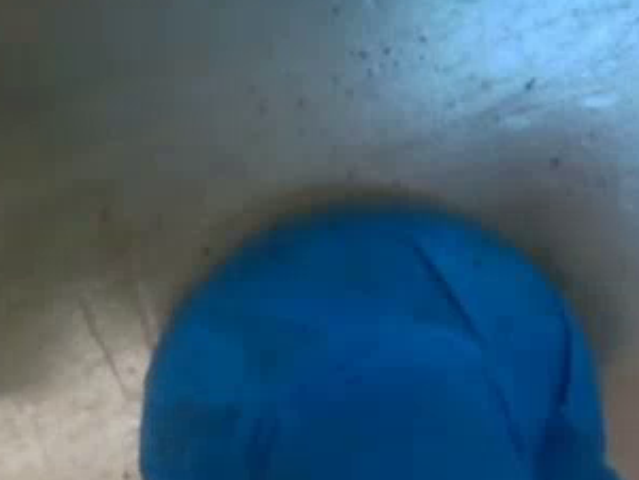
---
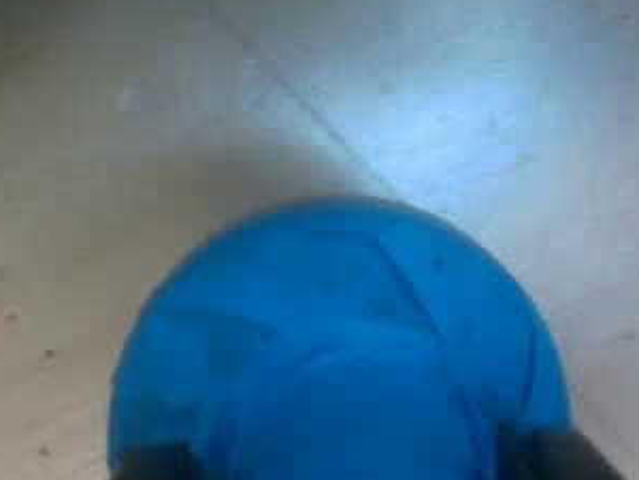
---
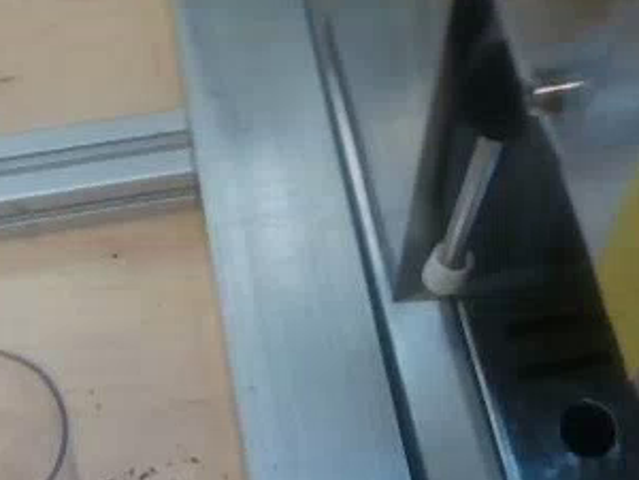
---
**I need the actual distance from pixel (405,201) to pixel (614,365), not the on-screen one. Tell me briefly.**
Straight line: 8.9 cm.

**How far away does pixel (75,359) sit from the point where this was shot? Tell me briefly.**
It's about 48.3 cm away.

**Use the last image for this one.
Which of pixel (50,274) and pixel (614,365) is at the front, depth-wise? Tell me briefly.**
Pixel (614,365) is nearer the lens.

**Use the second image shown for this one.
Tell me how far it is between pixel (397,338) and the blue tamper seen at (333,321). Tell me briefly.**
roughly 0.6 cm

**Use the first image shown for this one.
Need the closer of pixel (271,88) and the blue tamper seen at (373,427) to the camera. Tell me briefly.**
The blue tamper seen at (373,427) sits closer.

